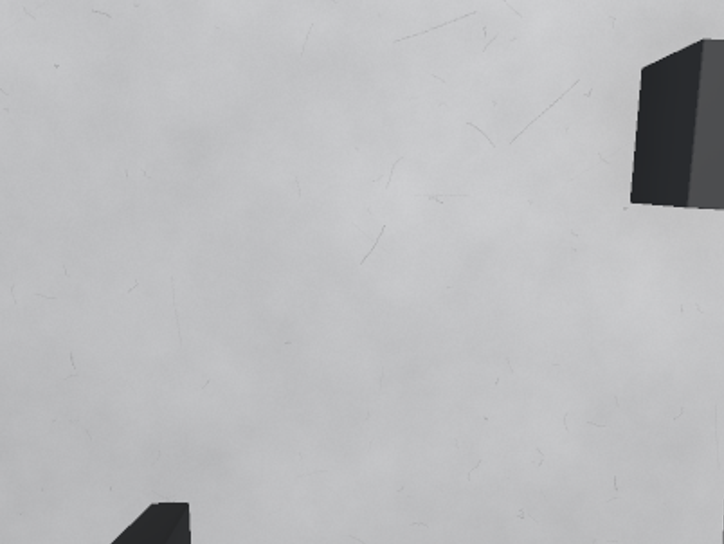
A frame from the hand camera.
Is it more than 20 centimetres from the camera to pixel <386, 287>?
Yes
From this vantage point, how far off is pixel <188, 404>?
25.5 centimetres
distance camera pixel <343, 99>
23.9 centimetres
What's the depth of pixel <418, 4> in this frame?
23.3 centimetres
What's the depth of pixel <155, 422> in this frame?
25.7 centimetres
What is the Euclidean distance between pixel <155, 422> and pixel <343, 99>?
13.1 centimetres
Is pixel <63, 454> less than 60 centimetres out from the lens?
Yes
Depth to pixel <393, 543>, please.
25.8 centimetres
